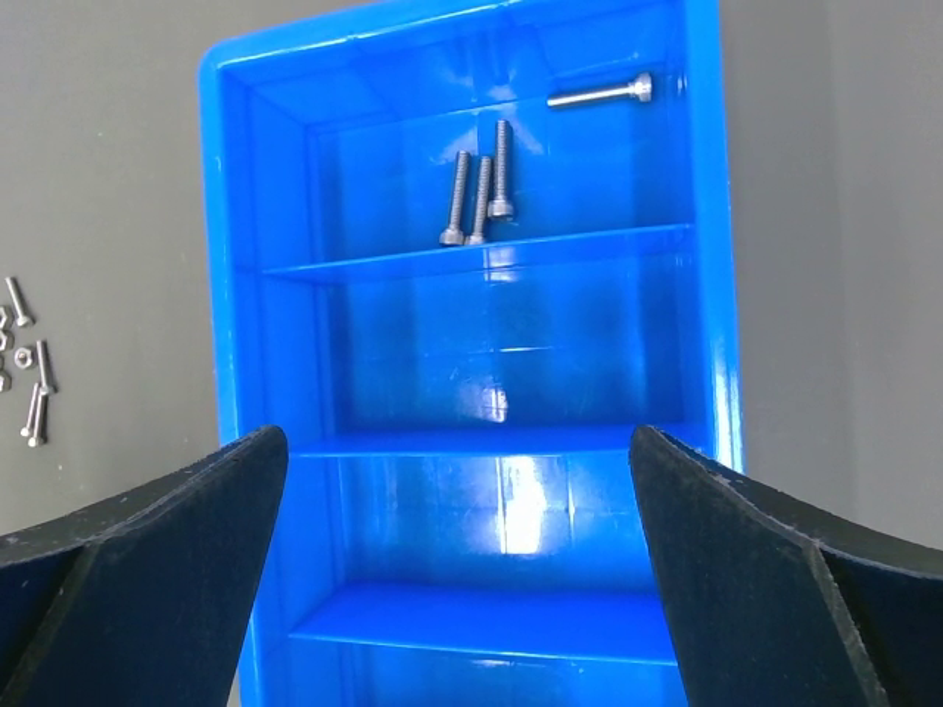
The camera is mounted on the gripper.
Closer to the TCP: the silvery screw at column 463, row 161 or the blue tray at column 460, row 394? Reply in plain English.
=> That would be the blue tray.
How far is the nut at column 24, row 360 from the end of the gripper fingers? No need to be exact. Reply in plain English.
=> I estimate 0.37 m.
